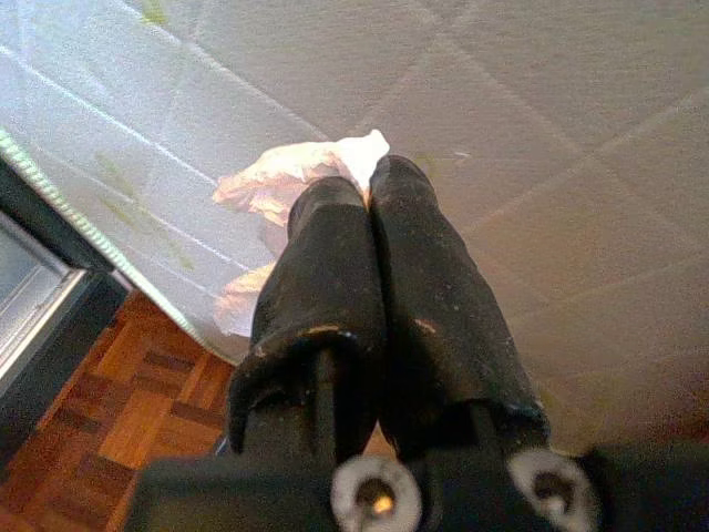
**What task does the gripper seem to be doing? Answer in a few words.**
Picking up a crumpled piece

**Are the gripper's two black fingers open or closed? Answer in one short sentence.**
The two fingers are closed or nearly closed together.

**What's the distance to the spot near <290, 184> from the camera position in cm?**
Roughly 10.6 cm from the viewpoint.

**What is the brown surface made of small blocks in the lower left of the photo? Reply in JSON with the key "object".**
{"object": "wooden parquet floor"}

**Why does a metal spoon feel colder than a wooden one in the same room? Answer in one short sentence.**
Metal conducts heat away from your hand faster than wood does.

